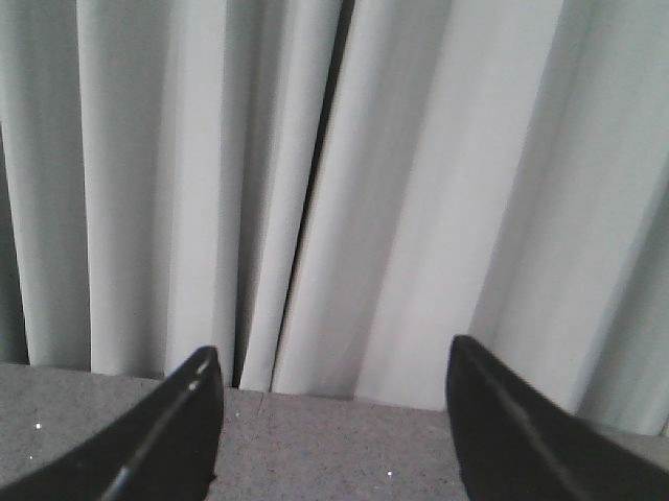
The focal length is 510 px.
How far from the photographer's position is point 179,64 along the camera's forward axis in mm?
553

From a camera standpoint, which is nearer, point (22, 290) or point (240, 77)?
point (240, 77)

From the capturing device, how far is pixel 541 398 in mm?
86

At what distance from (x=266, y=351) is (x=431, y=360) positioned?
216 millimetres

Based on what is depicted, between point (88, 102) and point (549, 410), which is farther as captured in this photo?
point (88, 102)

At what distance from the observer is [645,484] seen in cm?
6.1

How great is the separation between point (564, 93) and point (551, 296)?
24.8 centimetres

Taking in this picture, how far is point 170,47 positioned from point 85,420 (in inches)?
17.25

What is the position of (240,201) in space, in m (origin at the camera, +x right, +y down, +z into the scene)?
(-0.107, -0.043, 0.608)

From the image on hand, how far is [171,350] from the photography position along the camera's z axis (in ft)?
2.273

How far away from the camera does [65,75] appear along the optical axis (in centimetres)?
56.8

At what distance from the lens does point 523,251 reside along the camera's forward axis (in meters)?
0.644

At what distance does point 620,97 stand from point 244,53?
40.2 cm

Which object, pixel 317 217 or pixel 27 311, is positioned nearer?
pixel 317 217

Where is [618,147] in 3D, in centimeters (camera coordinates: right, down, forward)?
(31.6, -10.0, 57.2)

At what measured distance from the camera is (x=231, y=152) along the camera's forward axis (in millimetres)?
566

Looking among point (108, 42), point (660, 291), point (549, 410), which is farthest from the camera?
point (660, 291)

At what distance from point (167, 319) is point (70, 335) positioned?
0.147 m

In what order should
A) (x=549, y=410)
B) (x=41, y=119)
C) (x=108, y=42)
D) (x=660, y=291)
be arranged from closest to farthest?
(x=549, y=410) → (x=108, y=42) → (x=41, y=119) → (x=660, y=291)

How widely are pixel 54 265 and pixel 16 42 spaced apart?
0.883 feet

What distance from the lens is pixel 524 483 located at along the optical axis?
0.240ft

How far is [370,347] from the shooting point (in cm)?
71.2

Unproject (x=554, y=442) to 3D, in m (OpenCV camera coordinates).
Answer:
(0.031, 0.028, 0.072)
